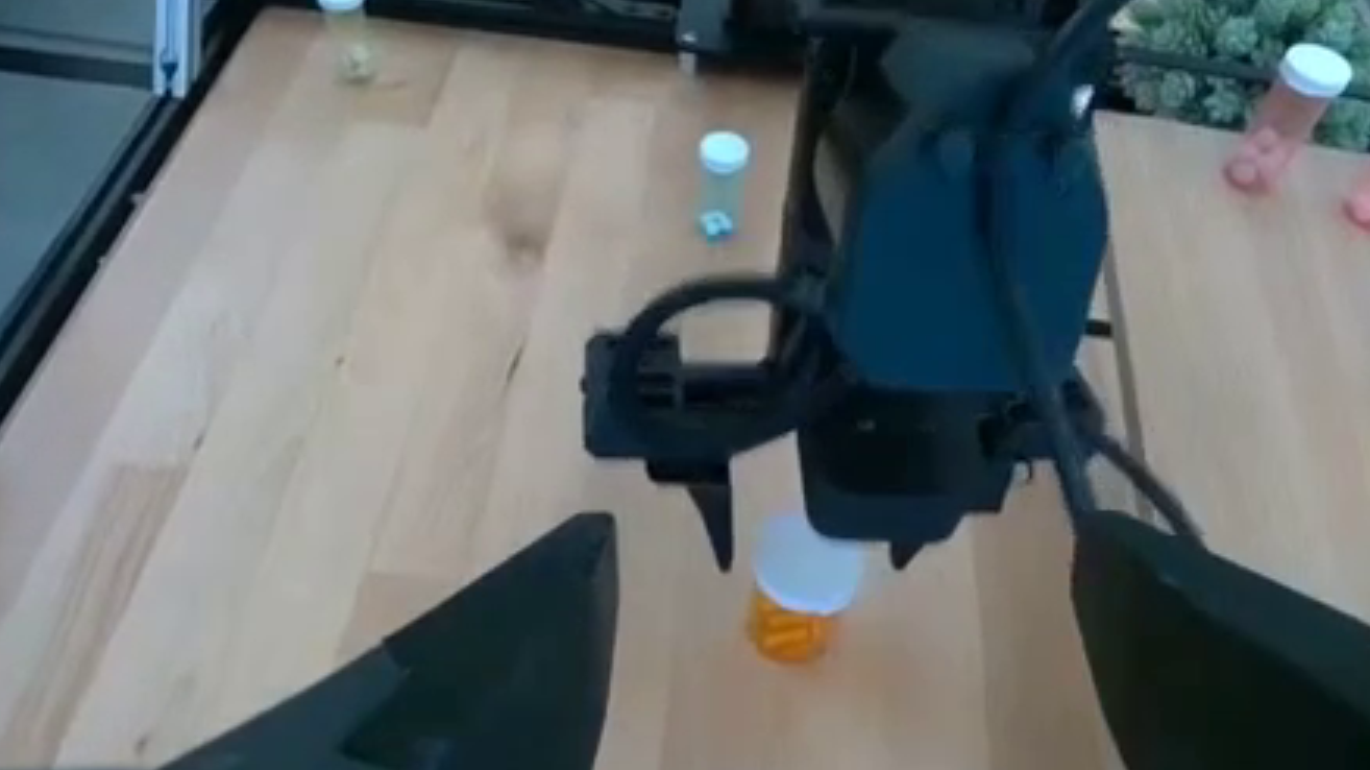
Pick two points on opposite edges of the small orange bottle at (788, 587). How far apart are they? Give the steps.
True size ≈ 3.7 cm
Endpoints: (756, 571), (840, 613)
Apparent size = sqrt((840 - 756)^2 + (613 - 571)^2) = 94 px
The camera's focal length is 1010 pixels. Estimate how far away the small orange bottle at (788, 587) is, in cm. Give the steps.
Distance = focal length * true size / apparent size = 1010 * 3.7 / 94 = 39.8 cm
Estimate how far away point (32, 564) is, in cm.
43.4
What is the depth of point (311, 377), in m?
0.51
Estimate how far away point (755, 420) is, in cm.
32.6
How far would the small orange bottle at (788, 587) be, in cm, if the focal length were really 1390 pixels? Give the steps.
Distance = focal length * true size / apparent size = 1390 * 3.7 / 94 = 54.7 cm
